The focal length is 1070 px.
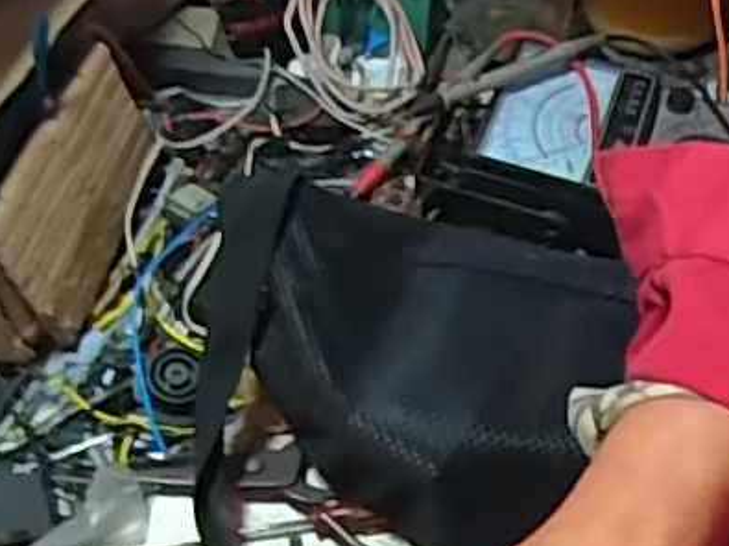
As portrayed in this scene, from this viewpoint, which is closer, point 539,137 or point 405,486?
point 405,486

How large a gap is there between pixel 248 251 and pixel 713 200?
0.20 metres

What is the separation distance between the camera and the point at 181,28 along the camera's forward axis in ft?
2.20

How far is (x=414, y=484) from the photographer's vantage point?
1.424ft

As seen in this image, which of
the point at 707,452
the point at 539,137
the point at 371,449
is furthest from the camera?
the point at 539,137

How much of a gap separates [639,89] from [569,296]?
19.1 cm

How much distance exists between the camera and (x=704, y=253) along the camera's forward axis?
32.6cm

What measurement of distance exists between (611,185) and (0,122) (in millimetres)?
280

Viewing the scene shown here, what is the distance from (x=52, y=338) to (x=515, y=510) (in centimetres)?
24.5

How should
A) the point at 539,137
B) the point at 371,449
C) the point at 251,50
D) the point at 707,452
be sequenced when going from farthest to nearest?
the point at 251,50
the point at 539,137
the point at 371,449
the point at 707,452

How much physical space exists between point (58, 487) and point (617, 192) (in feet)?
0.94

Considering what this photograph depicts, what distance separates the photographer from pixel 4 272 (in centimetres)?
49.1

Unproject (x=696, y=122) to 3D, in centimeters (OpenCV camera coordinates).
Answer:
(18.8, -8.4, 60.1)

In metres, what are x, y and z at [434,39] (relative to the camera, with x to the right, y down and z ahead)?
(0.046, -0.149, 0.698)

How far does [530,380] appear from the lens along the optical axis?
456 millimetres

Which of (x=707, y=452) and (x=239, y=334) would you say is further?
(x=239, y=334)

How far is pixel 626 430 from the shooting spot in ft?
0.99

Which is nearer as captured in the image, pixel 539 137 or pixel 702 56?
pixel 539 137

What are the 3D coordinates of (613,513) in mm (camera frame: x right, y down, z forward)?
(68, 65, 283)

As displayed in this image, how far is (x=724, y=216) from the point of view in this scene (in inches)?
12.97

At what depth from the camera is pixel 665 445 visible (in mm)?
291

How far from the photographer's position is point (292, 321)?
454 millimetres

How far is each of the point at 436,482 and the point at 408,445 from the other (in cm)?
1.9
